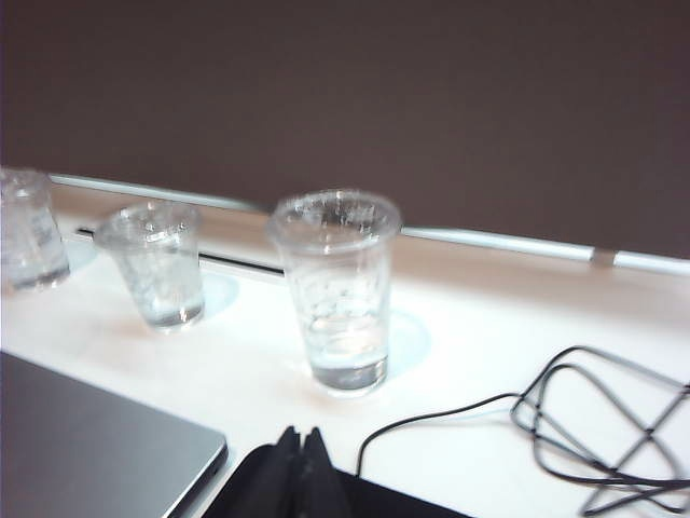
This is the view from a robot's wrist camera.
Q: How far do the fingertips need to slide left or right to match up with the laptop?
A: 17.5 cm left.
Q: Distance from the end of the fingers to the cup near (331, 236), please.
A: 23.9 cm.
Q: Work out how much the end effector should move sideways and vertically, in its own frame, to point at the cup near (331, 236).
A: 0.9 cm left, 7.9 cm down.
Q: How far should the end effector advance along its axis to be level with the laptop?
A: 15.2 cm.
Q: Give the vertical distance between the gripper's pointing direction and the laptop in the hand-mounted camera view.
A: 20.9 cm down.
